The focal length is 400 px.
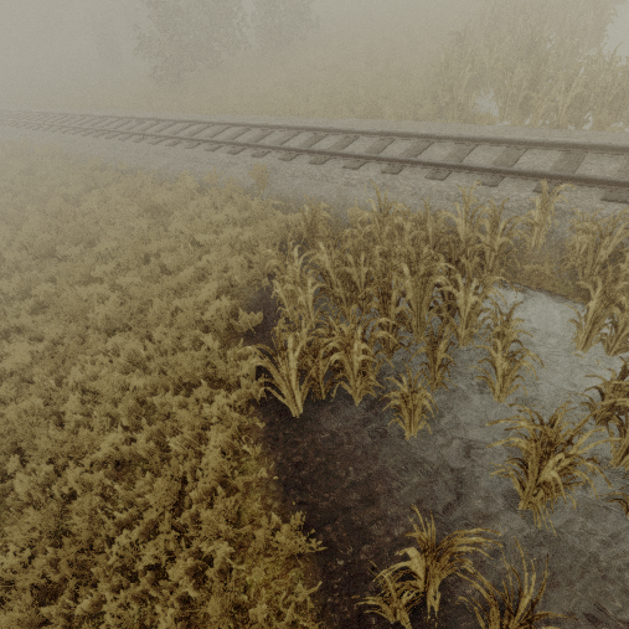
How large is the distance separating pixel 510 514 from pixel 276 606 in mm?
3001

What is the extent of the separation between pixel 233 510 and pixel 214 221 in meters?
7.66

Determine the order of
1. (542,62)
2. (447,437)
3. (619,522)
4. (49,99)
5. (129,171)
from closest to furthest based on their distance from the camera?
(619,522), (447,437), (542,62), (129,171), (49,99)

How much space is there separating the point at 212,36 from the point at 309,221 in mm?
23311

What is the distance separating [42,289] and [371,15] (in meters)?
29.8

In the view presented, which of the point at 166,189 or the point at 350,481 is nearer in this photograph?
the point at 350,481

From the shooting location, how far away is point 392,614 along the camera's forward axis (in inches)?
152

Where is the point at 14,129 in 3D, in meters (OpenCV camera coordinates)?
(-18.30, -11.16, 24.75)

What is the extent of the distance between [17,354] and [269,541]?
680 centimetres

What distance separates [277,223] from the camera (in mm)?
10162

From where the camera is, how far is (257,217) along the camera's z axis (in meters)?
10.8

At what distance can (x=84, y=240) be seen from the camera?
12021 mm

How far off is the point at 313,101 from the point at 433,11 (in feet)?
48.6

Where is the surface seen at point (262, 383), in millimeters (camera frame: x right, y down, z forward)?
(-896, 1207, 6716)

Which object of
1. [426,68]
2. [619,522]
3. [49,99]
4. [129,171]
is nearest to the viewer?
[619,522]

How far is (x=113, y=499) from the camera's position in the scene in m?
5.72

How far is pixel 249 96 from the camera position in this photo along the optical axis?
66.9 ft

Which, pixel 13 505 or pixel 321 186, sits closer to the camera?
pixel 13 505

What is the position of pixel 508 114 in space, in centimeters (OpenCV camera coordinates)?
(609, -624, 1307)

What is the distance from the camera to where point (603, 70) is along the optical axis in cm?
1178

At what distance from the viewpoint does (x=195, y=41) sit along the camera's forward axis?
26.0 meters
